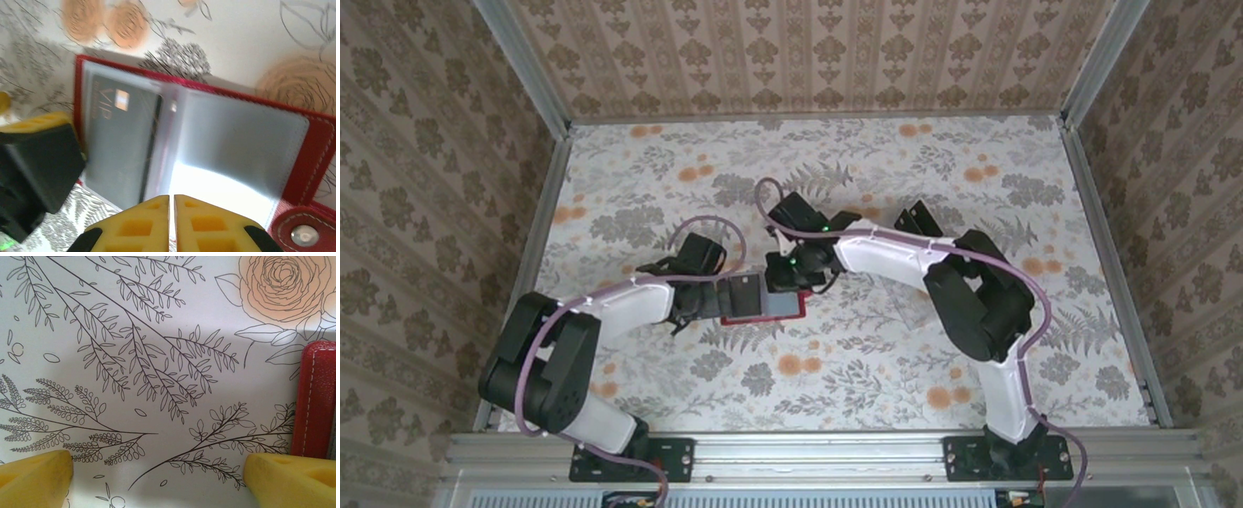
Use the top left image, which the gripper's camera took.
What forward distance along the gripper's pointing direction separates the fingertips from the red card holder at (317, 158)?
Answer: 8 mm
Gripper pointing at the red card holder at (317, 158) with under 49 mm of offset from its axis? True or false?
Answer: False
